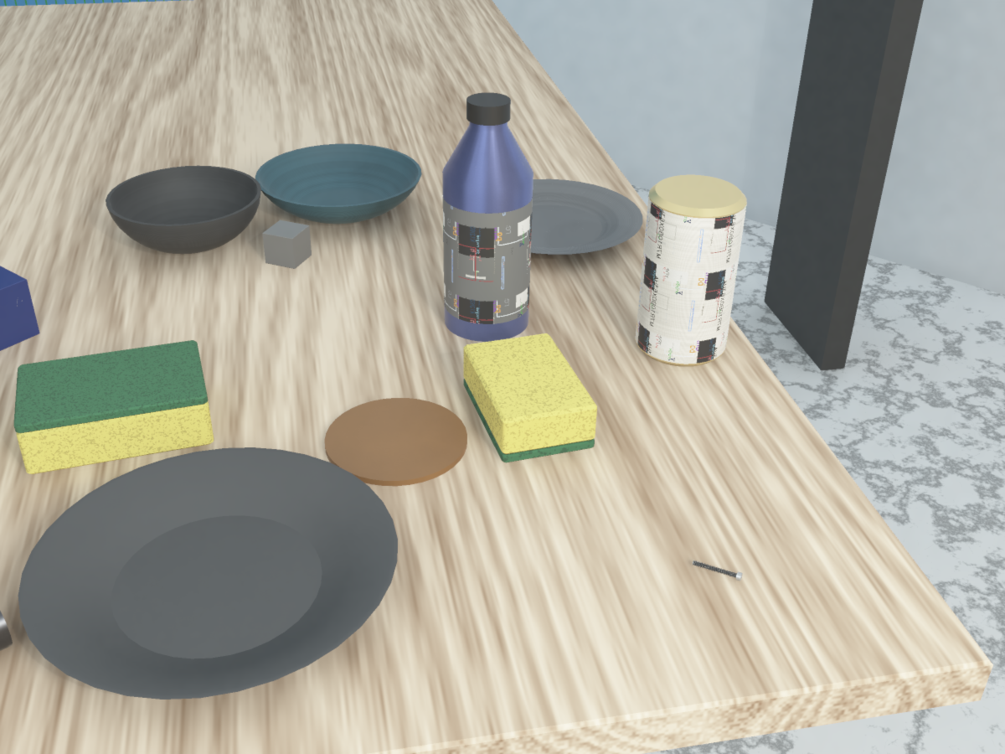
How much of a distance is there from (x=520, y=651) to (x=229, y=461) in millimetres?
216

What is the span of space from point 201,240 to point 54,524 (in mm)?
350

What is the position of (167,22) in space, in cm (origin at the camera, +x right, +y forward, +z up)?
(-46.4, 152.9, 49.0)

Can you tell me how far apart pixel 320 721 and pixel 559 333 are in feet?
1.265

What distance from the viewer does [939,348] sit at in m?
2.664

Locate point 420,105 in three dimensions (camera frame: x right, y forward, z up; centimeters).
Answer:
(-9.3, 125.5, 30.8)

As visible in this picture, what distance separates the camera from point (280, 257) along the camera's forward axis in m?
0.907

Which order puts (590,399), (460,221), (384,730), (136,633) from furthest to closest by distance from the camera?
1. (460,221)
2. (590,399)
3. (136,633)
4. (384,730)

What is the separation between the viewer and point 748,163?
320.4cm

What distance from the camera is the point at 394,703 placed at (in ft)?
1.735

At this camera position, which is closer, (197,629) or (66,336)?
(197,629)

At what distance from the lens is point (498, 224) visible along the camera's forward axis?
2.512 ft

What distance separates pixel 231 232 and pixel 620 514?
1.438 ft

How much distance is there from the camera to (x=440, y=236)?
96.5 cm

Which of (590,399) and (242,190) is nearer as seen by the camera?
(590,399)

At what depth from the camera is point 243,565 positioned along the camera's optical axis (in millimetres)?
602

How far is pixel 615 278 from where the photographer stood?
0.903m
